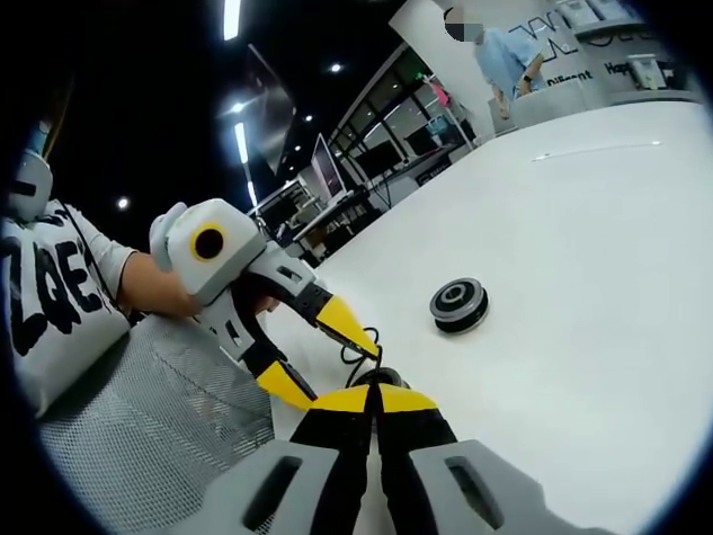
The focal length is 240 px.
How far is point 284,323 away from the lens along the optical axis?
42.6 centimetres

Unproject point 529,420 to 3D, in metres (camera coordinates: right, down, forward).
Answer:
(0.078, 0.069, 0.070)

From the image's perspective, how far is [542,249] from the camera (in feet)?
0.52

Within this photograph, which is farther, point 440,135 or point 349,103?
point 349,103

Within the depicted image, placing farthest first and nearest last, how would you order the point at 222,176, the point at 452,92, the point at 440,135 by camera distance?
the point at 222,176 → the point at 440,135 → the point at 452,92

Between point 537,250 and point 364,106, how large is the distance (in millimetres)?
4734

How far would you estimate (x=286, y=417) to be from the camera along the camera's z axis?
182 millimetres

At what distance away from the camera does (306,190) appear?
4.69 meters

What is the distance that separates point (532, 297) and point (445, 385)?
0.08m

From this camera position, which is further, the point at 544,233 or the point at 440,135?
the point at 440,135

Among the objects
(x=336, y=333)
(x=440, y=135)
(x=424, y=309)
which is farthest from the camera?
(x=440, y=135)

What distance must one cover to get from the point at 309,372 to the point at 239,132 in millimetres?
3242

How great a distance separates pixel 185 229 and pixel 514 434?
0.756 ft

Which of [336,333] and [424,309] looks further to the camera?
[424,309]

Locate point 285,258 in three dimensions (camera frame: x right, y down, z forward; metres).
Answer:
(-0.057, -0.007, 0.187)

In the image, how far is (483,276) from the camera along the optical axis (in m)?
0.19

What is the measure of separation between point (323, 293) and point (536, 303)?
14.6 cm

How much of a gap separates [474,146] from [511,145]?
1.96 metres

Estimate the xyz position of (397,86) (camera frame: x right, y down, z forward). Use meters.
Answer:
(0.614, -2.941, 3.004)

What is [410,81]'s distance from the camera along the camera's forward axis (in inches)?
109.36

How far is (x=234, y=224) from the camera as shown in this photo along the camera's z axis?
0.16 metres

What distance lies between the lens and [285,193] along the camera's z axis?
186.10 inches

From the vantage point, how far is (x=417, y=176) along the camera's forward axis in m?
2.06
